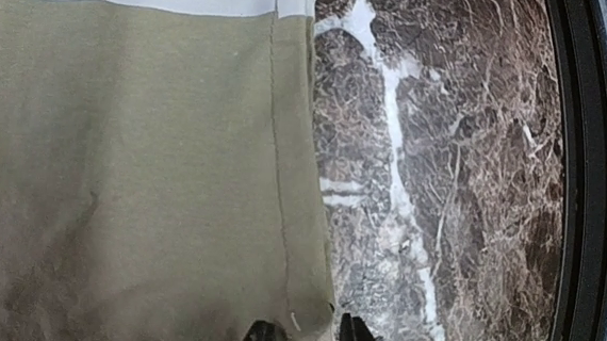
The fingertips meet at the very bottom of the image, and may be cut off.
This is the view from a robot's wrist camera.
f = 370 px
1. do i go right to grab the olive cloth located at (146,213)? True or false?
false
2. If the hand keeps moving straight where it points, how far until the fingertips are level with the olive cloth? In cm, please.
Estimated 3.2 cm.
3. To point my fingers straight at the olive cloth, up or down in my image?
The gripper should go up.
